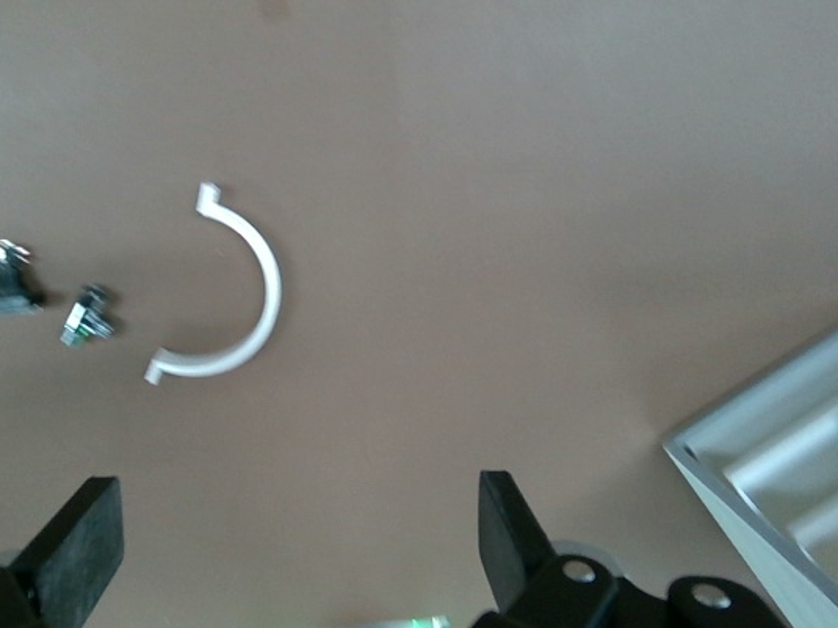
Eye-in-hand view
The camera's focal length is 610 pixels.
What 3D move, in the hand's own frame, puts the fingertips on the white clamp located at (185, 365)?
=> 13.6cm left; 7.3cm down; 39.9cm forward.
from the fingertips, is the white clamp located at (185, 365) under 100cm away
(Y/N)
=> Y.
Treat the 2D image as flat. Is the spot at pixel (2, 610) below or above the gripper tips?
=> Below.
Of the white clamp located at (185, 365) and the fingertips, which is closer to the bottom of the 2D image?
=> The fingertips.
